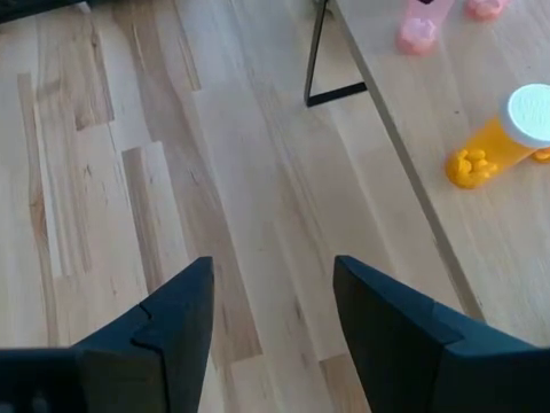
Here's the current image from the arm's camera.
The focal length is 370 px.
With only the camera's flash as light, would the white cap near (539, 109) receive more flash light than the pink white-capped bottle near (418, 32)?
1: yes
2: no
1
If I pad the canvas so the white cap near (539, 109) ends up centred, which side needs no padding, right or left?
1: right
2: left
2
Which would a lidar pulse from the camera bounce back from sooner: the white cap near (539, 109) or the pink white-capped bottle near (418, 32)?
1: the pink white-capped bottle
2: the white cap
2
